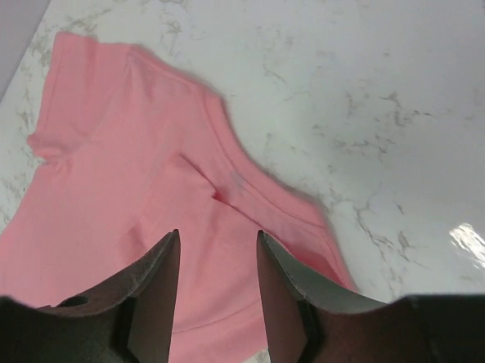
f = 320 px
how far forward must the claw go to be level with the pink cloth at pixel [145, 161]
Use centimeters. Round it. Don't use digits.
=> seventeen centimetres
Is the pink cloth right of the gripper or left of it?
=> left
